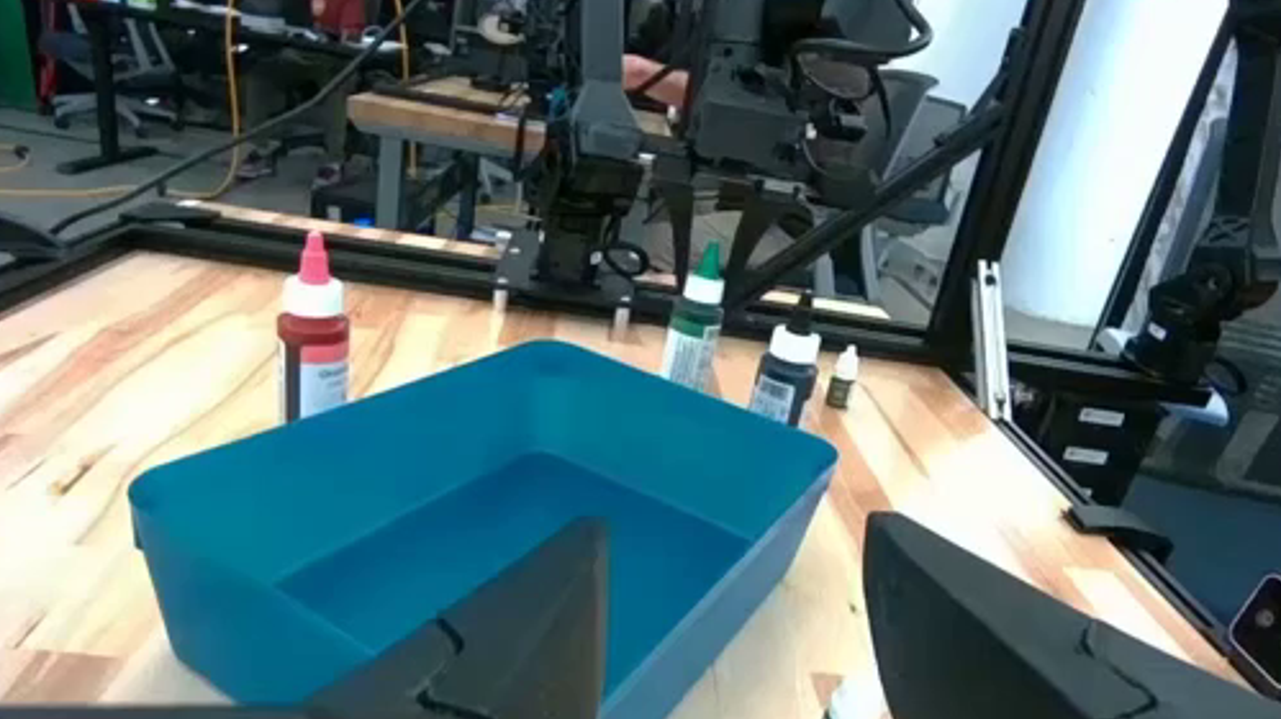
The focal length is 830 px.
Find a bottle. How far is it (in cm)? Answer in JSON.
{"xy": [311, 324], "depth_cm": 38.3}
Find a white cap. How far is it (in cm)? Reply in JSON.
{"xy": [858, 697], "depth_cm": 29.7}
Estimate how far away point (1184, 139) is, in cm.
268.2
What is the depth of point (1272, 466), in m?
1.587
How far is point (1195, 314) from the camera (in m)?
0.801
